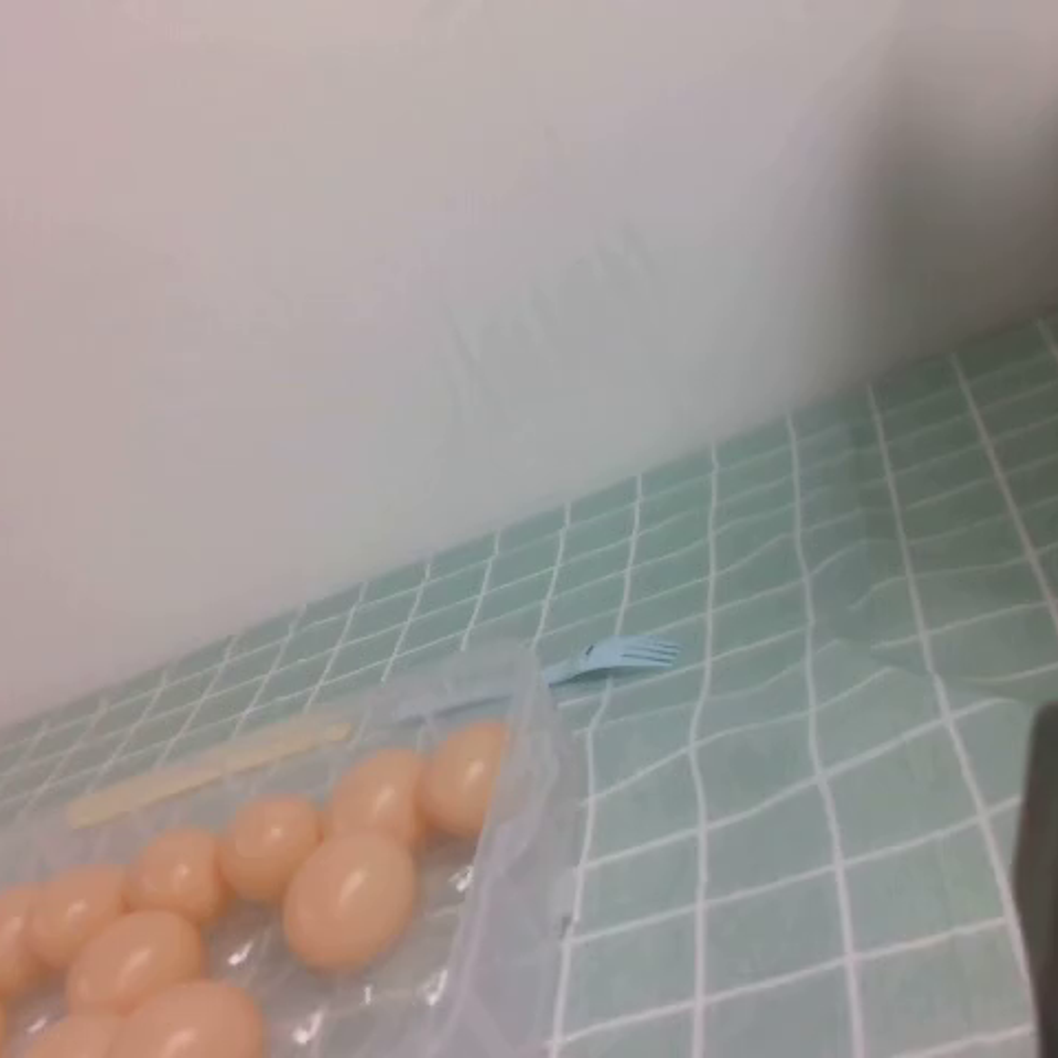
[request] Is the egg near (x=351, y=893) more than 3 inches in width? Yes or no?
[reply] no
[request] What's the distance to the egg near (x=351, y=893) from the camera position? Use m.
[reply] 0.437 metres
